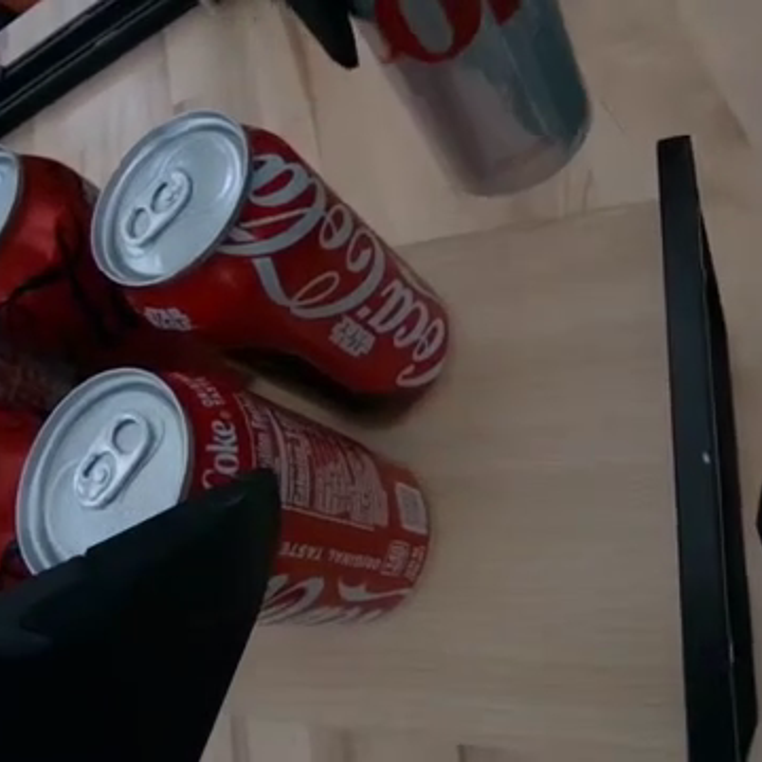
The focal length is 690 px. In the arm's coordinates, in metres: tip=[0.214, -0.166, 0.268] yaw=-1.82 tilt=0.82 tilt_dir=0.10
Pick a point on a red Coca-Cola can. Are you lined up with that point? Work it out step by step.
Red Coca-Cola can: pixel (151, 434)
Where the gripper would land if lowered straight down: (637, 595)
Gap right in the picture: about -0.090 m
Gap up in the picture: about 0.026 m
Picture right, in the arm's axes = (cos(yaw), sin(yaw)) = (cos(-1.82), sin(-1.82)) = (-0.247, -0.969)
Picture up, in the arm's axes = (-sin(yaw), cos(yaw)) = (0.969, -0.247)
Move = gap right * picture right + gap up * picture up = -0.090 * (-0.247, -0.969) + 0.026 * (0.969, -0.247) = (0.047, 0.081) m
New position = tip + move = (0.214, -0.166) + (0.047, 0.081) = (0.261, -0.085) m
Distance to move = sqrt(0.047^2 + 0.081^2) = 0.094 m
Lined up (within 0.02 m)? 0.094 >= 0.02, so no
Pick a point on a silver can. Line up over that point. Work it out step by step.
Silver can: pixel (475, 53)
Where the gripper would land if lowered straight down: (637, 595)
Gap right in the picture: about -0.022 m
Gap up in the picture: about 0.153 m
Picture right, in the arm's axes = (cos(yaw), sin(yaw)) = (cos(-1.82), sin(-1.82)) = (-0.247, -0.969)
Picture up, in the arm's axes = (-sin(yaw), cos(yaw)) = (0.969, -0.247)
Move = gap right * picture right + gap up * picture up = -0.022 * (-0.247, -0.969) + 0.153 * (0.969, -0.247) = (0.154, -0.016) m
New position = tip + move = (0.214, -0.166) + (0.154, -0.016) = (0.368, -0.182) m
Distance to move = sqrt(0.154^2 + (-0.016)^2) = 0.155 m
Lined up before moving (within 0.02 m)? 0.155 >= 0.02, so no
